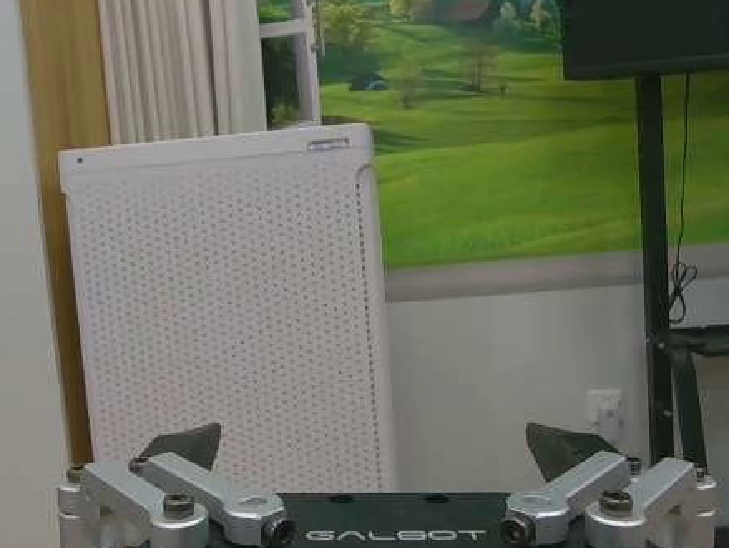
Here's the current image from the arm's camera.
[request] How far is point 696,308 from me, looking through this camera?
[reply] 160 centimetres.
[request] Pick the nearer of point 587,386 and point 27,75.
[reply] Point 27,75.
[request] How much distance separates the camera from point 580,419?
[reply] 164 centimetres.
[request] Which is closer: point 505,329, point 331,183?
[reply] Point 331,183.
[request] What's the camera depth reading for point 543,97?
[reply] 159 centimetres.
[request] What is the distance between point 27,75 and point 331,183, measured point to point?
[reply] 59 centimetres.
